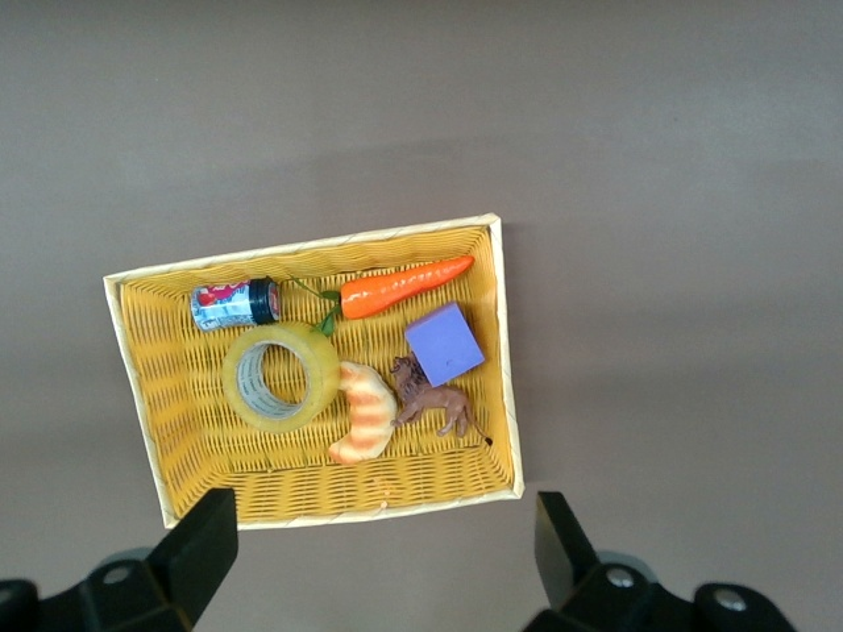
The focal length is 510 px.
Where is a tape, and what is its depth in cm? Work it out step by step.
Pixel: (261, 408)
Opposite edges: (223, 377), (339, 377)
Size in the image = 339 - 223 = 116 px
Physical size ≈ 11.9 cm
Distance from the camera = focal length · physical size / size in the image = 510 · 11.9 / 116 = 52.3 cm
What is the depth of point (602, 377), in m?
0.56
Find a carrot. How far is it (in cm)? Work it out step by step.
Pixel: (370, 295)
Opposite edges: (341, 303), (460, 273)
Size in the image = √((460 - 341)² + (303 - 273)²) = 123 px
Physical size ≈ 12.3 cm
Distance from the camera = focal length · physical size / size in the image = 510 · 12.3 / 123 = 51.0 cm
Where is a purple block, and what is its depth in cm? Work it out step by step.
Pixel: (440, 339)
Opposite edges: (428, 314), (458, 374)
Size in the image = √((458 - 428)² + (374 - 314)²) = 67 px
Physical size ≈ 6.6 cm
Distance from the camera = focal length · physical size / size in the image = 510 · 6.6 / 67 = 50.2 cm
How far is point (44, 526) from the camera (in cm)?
60.8
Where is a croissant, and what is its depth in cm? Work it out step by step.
Pixel: (370, 398)
Opposite edges: (358, 460), (371, 368)
Size in the image = √((371 - 358)² + (460 - 368)²) = 93 px
Physical size ≈ 10.1 cm
Distance from the camera = focal length · physical size / size in the image = 510 · 10.1 / 93 = 55.4 cm
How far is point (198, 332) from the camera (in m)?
0.55
